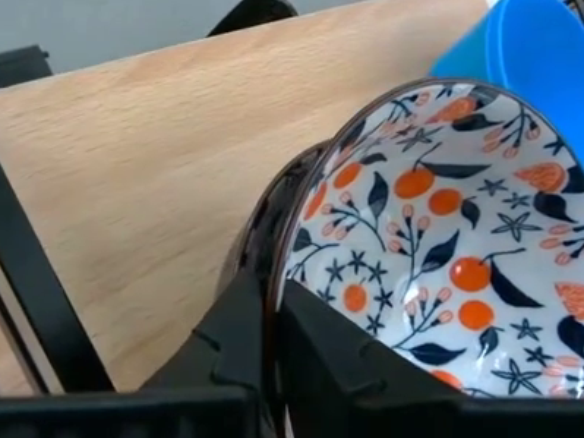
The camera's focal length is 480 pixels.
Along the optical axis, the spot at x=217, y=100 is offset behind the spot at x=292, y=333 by 11 centimeters.
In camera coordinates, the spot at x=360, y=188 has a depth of 15 centimeters.
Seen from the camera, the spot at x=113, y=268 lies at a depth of 16 centimeters.
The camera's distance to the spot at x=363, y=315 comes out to 16 centimeters.
